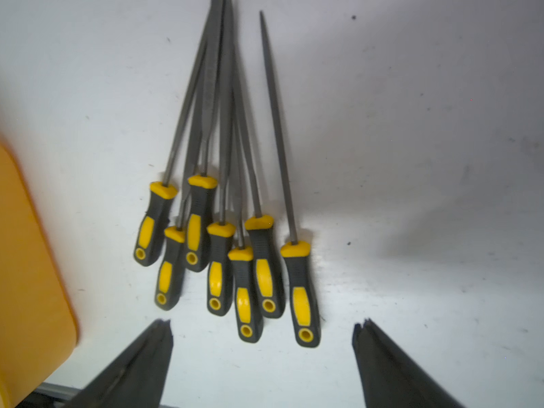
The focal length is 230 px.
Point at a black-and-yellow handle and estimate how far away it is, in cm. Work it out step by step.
Location: (148, 245)
Edge pixels: (143, 265), (164, 185)
Size in the image = √((164 - 143)² + (265 - 185)²) = 83 px
Actual size ≈ 6.0 cm
Depth = focal length × actual size / size in the image = 230 × 6.0 / 83 = 16.6 cm
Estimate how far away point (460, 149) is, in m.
0.105
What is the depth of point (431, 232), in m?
0.116
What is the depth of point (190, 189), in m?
0.144
